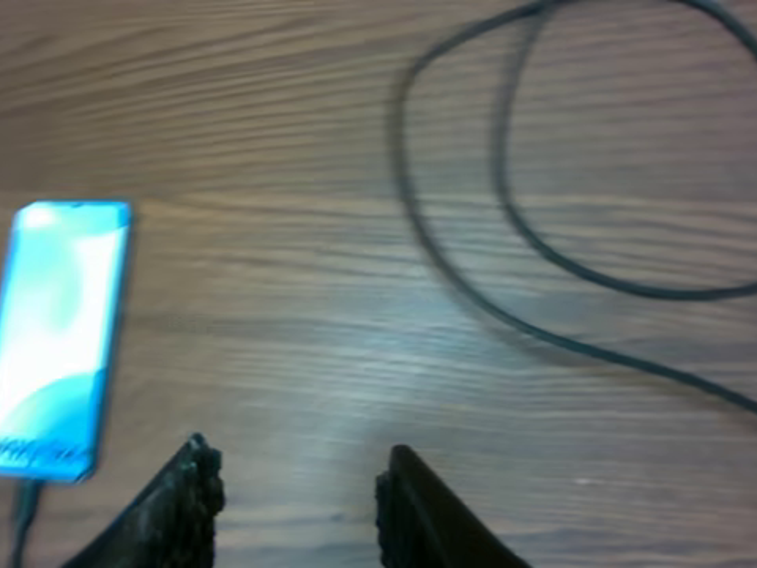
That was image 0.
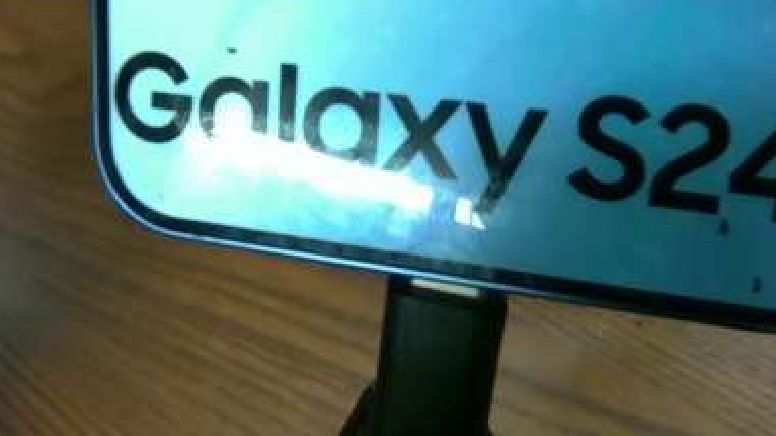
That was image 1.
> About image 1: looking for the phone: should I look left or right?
right
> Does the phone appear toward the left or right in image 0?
left
